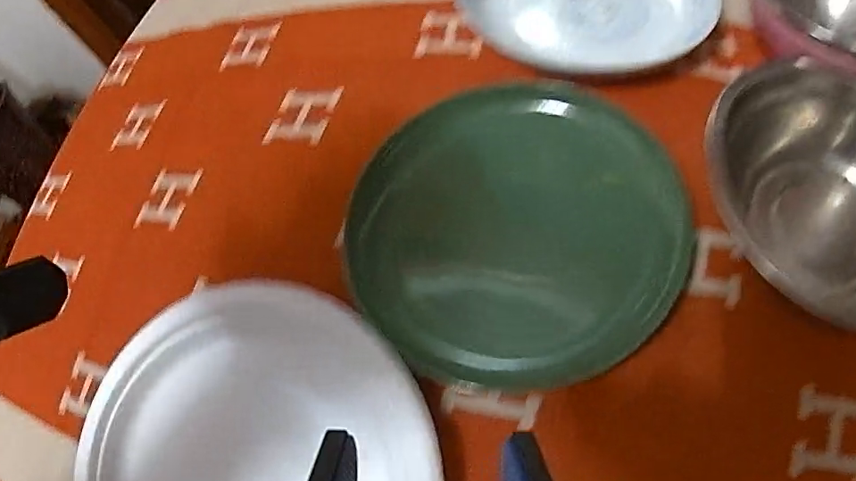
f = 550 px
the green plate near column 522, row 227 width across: 17.7 cm
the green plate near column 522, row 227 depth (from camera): 27.8 cm
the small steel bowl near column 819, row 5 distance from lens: 24.5 cm
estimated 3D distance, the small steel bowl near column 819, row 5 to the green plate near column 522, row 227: 25.7 cm
